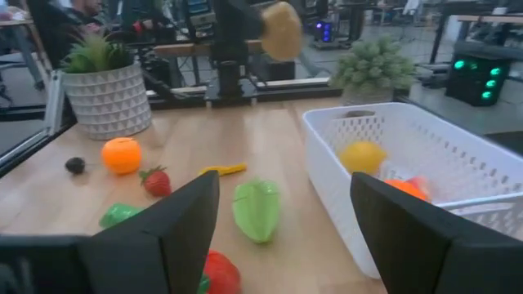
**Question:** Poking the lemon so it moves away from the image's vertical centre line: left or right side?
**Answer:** left

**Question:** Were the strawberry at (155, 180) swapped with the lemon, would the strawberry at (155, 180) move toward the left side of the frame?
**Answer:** no

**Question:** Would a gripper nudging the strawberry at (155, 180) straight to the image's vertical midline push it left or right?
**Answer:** right

